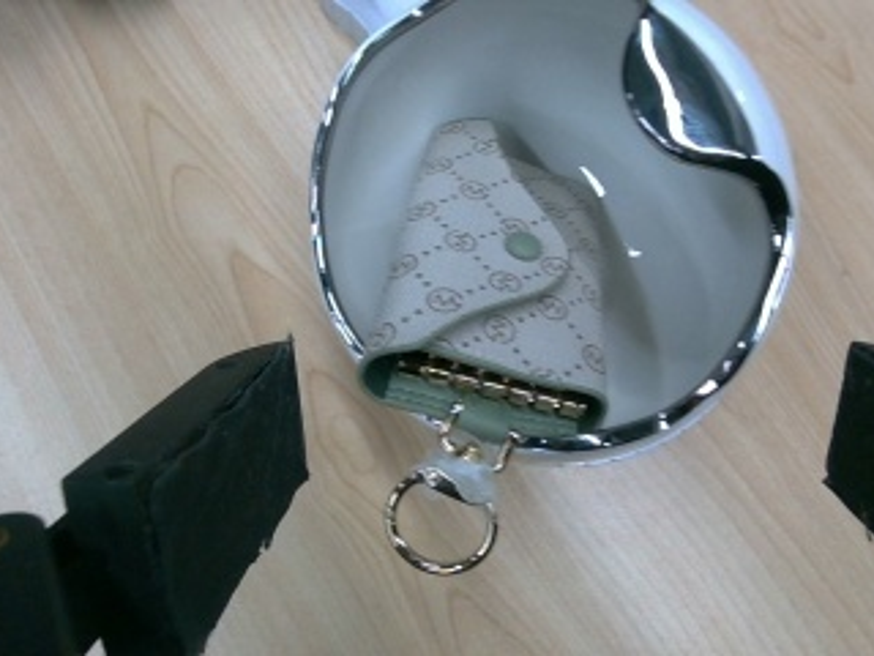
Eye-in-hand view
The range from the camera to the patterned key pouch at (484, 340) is 15 centimetres.
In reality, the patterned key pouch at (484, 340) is 6 centimetres wide.
